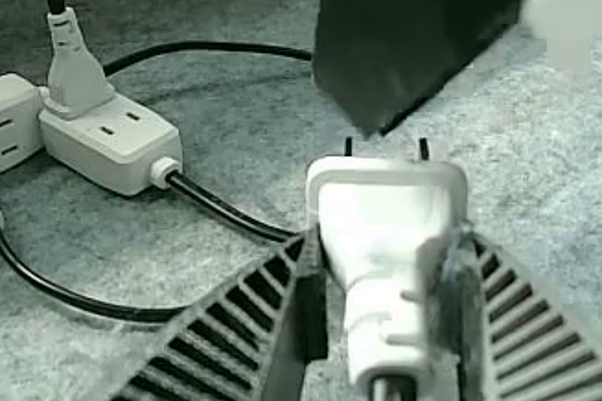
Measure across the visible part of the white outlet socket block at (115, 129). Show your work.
Actual span ≈ 3.2 cm
Edge pixels: (89, 177), (131, 101)
Apparent span = √((131 − 89)² + (177 − 101)²) = 87 px
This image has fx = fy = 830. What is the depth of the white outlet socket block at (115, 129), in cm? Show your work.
Depth = focal length × actual span ÷ apparent span = 830 × 3.2 ÷ 87 = 30.5 cm
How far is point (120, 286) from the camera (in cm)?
26.0
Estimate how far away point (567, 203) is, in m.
0.30
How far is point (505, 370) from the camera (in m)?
0.10
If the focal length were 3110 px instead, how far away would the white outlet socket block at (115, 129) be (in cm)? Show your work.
Depth = focal length × actual span ÷ apparent span = 3110 × 3.2 ÷ 87 = 114.4 cm
